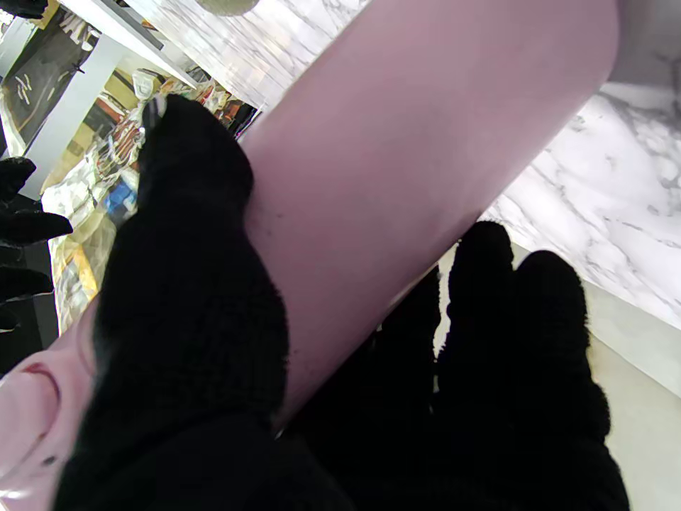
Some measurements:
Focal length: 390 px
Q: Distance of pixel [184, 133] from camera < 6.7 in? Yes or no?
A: Yes
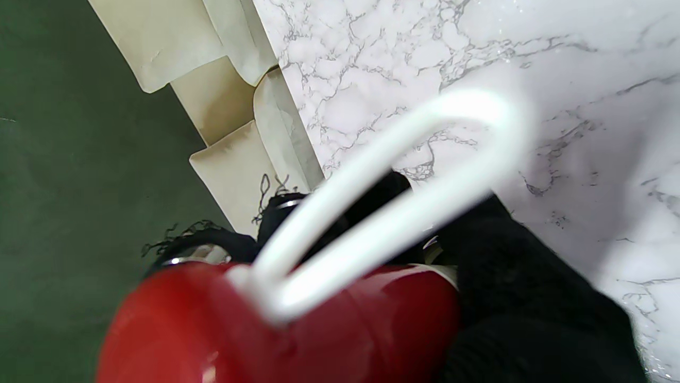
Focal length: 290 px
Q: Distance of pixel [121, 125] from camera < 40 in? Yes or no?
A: Yes
